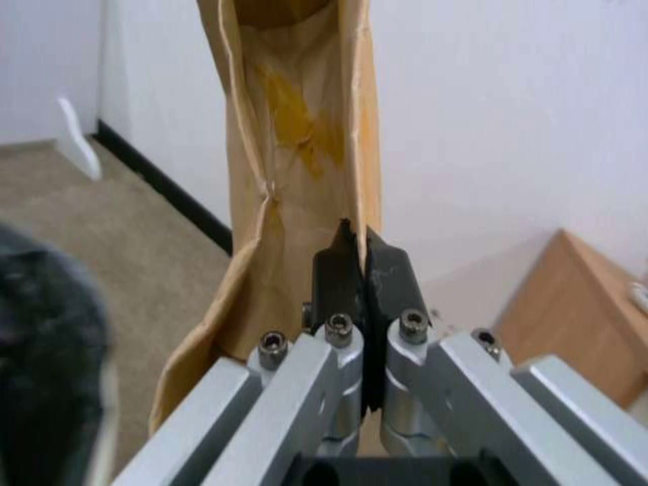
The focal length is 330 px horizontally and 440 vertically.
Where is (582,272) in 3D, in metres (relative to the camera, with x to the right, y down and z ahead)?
(0.365, 0.030, 0.468)

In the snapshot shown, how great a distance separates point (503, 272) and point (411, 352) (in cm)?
62.9

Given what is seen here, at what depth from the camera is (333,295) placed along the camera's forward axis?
4.11 inches

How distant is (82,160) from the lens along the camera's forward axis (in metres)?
0.84

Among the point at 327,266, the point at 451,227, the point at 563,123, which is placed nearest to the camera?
the point at 327,266

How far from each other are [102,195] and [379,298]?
92.1 cm

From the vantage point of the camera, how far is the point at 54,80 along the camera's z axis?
2.575 ft

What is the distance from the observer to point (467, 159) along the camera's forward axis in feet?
1.98

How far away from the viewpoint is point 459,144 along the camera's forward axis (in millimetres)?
603

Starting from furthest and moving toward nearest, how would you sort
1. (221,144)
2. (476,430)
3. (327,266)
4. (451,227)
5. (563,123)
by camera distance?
(221,144) → (451,227) → (563,123) → (327,266) → (476,430)

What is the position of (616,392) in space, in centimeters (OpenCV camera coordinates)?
(28.4, 10.8, 32.3)

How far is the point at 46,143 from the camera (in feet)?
2.69

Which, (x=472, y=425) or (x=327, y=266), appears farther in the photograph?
(x=327, y=266)

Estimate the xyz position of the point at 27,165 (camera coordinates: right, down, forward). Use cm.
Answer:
(-69.8, -14.0, 77.2)

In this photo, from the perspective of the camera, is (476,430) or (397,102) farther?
(397,102)

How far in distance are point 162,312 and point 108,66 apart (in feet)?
1.90

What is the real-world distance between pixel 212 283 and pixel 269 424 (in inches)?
30.19

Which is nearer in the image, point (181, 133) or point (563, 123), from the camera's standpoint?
point (563, 123)

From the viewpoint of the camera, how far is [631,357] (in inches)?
12.77

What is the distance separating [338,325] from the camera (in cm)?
9.4

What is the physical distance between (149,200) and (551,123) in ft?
2.98

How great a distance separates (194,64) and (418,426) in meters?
0.85

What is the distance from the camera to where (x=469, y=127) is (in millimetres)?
589
